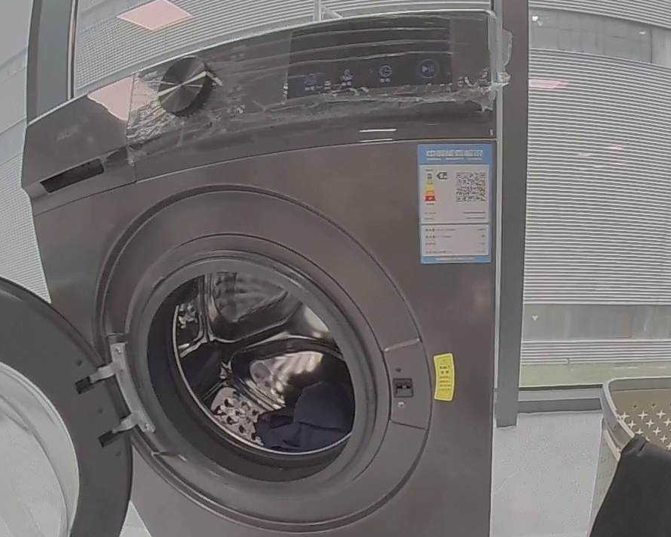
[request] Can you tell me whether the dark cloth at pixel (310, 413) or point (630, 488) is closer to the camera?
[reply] point (630, 488)
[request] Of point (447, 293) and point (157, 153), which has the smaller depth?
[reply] point (447, 293)
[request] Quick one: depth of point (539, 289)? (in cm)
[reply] 107.0 centimeters
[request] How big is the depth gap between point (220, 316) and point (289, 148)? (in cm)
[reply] 42.7 centimeters
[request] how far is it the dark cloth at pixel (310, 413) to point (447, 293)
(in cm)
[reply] 35.5 centimeters
